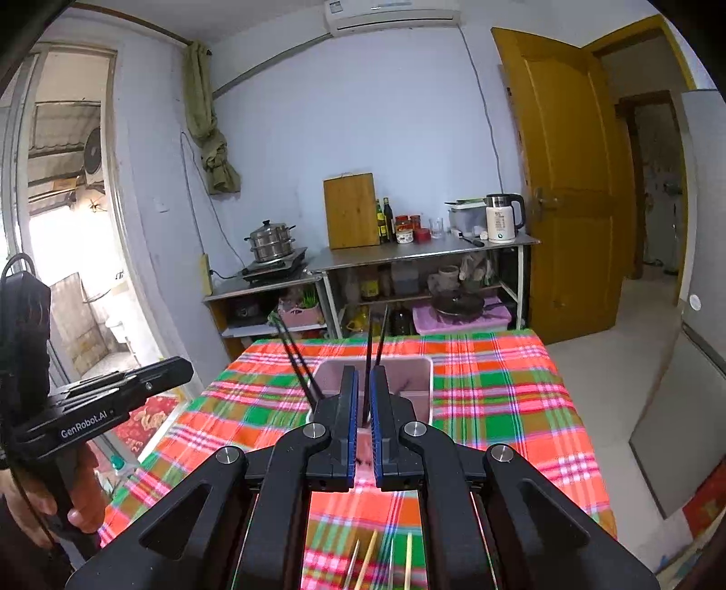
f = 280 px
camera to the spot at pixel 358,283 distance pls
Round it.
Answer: about 1.7 meters
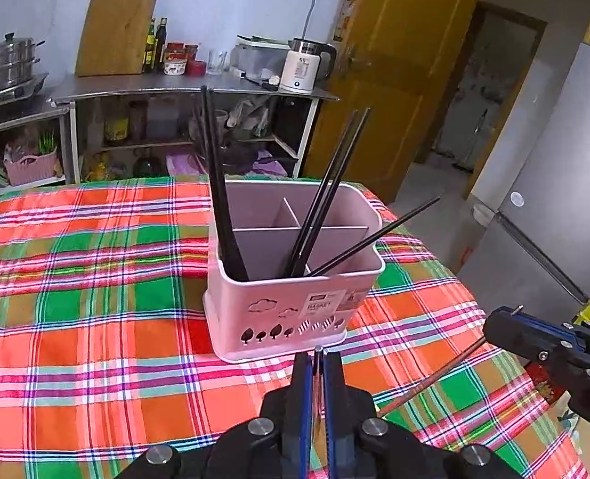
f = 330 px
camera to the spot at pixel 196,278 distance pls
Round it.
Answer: about 0.4 meters
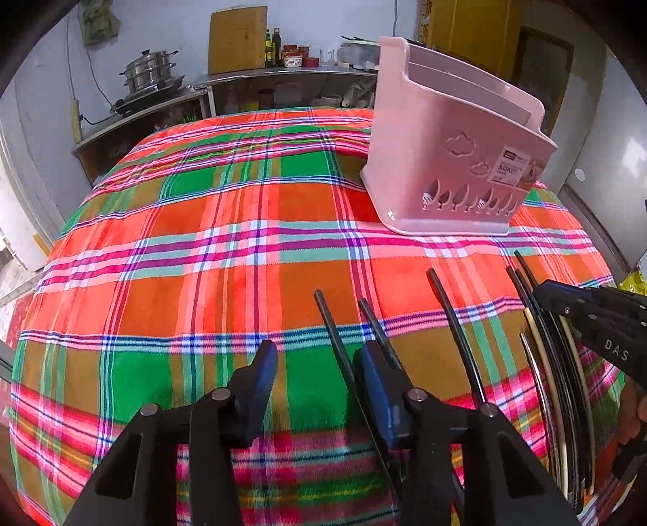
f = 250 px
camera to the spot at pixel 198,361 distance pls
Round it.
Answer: about 0.1 meters
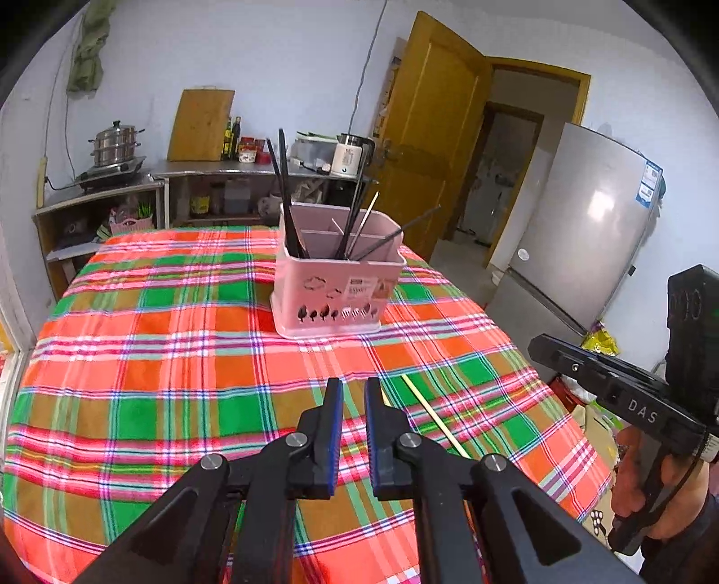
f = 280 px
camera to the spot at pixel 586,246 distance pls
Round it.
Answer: about 0.8 meters
